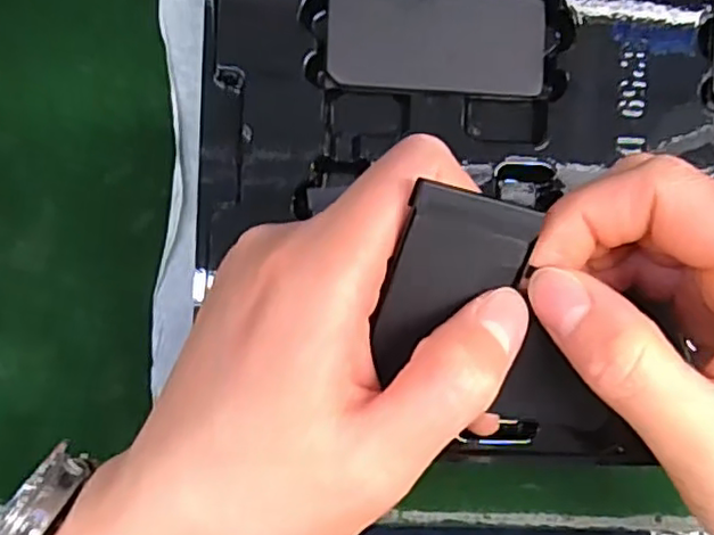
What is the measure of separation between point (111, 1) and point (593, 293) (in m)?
0.246

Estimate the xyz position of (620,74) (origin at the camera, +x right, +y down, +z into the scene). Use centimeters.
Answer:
(9.2, -6.7, 24.2)

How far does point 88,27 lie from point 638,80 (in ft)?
0.738

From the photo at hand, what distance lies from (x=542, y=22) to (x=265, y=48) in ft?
0.318

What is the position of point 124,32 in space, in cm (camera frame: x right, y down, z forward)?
(-9.6, -9.9, 31.3)

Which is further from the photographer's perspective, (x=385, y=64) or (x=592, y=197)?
(x=385, y=64)

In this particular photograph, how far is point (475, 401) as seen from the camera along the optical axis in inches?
6.07

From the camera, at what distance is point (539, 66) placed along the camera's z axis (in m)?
0.250

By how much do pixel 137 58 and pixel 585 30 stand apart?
0.604 feet

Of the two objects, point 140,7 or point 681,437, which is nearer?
point 681,437

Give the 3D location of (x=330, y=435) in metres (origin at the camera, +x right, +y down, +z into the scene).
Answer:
(-0.005, 0.037, 0.158)

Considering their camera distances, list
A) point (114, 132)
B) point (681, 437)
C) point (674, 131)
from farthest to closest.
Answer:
1. point (114, 132)
2. point (674, 131)
3. point (681, 437)

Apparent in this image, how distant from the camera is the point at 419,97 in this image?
24.5 cm

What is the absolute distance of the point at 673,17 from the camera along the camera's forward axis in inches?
9.50

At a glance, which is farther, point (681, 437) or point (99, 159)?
point (99, 159)

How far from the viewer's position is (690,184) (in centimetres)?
15.7

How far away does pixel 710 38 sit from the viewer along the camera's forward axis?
0.808 feet

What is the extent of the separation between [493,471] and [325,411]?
6.76 inches

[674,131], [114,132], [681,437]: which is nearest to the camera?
[681,437]

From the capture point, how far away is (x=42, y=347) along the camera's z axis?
31.2 cm

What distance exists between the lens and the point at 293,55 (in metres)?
0.247

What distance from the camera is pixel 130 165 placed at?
0.312m

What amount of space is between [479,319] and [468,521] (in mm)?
173
